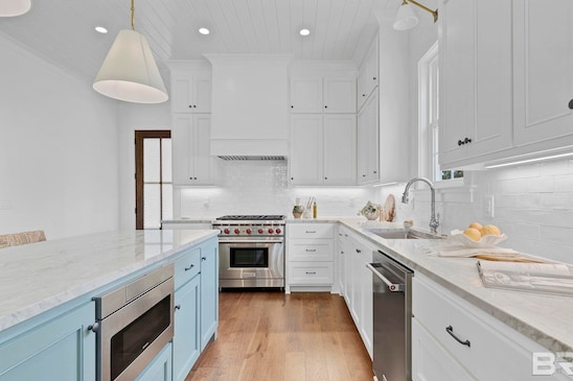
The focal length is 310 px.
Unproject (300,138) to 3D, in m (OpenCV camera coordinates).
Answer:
(0.20, -0.70, 4.14)

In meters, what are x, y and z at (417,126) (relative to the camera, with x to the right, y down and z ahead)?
(1.23, -0.59, 2.82)

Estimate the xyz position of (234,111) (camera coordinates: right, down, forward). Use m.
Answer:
(-0.65, -1.01, 4.01)

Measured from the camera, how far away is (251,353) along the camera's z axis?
89.9 inches

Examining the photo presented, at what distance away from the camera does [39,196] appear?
13.0 feet

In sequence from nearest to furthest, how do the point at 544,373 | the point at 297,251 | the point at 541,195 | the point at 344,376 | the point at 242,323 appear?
1. the point at 544,373
2. the point at 541,195
3. the point at 344,376
4. the point at 242,323
5. the point at 297,251

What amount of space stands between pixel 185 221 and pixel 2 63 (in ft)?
8.27

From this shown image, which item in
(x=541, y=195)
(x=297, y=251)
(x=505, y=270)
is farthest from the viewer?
(x=297, y=251)

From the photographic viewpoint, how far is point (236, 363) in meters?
2.14

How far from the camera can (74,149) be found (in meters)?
4.56

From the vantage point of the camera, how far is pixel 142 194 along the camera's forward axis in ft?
17.9

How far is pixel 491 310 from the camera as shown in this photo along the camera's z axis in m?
0.75

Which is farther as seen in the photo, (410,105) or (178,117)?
(178,117)

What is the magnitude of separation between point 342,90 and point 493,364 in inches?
151

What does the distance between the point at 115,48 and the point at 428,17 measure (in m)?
2.46

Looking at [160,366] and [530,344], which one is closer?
[530,344]

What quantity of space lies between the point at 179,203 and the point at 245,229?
4.07 feet

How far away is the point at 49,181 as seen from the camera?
412 cm

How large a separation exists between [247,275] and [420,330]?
9.30ft

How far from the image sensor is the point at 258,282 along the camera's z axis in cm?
380

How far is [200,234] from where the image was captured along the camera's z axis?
2222mm

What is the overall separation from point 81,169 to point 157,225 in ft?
4.81
